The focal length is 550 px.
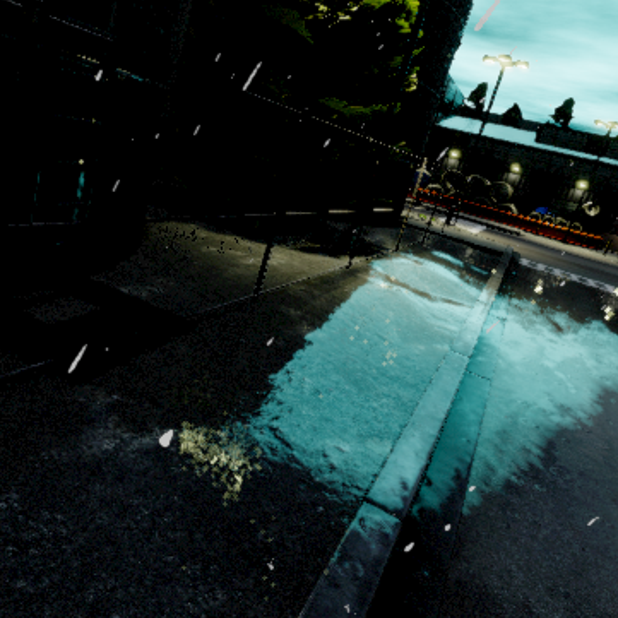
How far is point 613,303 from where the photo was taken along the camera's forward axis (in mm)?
22177

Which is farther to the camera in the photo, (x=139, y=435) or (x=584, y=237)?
(x=584, y=237)

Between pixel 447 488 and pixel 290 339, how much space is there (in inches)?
129

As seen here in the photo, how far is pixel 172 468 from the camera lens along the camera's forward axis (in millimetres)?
4524

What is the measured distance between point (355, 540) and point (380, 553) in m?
0.18

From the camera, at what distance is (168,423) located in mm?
4988

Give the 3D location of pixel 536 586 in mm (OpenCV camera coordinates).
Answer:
(1703, 2123, 4792)

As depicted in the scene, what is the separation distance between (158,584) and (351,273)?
10.3 metres

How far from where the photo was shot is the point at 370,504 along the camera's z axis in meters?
4.55

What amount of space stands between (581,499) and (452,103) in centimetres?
8100

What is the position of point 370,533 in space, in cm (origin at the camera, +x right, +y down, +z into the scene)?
(40, 158, 419)

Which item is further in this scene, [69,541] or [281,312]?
[281,312]

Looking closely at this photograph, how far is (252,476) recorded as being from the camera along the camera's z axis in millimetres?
5026

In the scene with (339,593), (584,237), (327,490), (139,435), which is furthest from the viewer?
(584,237)

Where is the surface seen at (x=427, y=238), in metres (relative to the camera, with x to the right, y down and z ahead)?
(4.78, -3.06, 24.01)

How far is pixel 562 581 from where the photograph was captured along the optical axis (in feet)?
16.3

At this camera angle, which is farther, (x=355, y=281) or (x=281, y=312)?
(x=355, y=281)

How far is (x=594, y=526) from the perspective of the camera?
19.7 ft

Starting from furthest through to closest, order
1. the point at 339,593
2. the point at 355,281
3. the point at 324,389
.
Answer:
1. the point at 355,281
2. the point at 324,389
3. the point at 339,593

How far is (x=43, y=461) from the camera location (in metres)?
4.00

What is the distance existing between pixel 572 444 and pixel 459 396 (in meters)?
1.44

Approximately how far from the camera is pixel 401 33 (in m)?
14.8

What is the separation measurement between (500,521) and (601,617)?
3.21 feet
